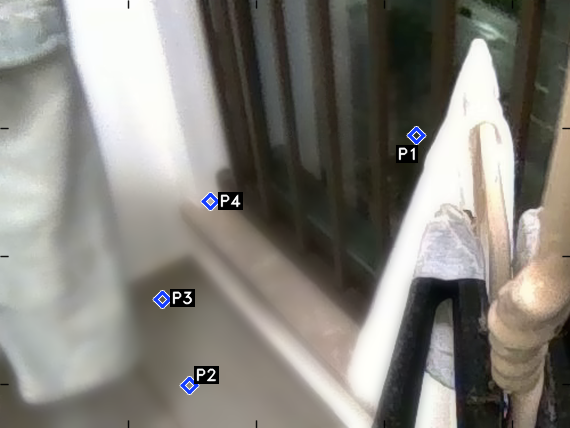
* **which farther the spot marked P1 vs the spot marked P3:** spot marked P3
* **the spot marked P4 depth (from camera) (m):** 1.83
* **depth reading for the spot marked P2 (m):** 1.66
